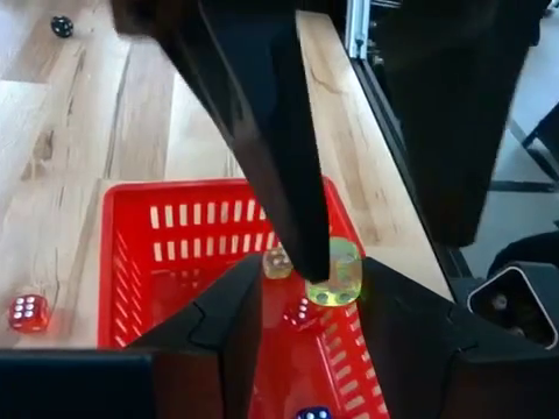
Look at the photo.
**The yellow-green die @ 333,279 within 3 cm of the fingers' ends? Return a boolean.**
true

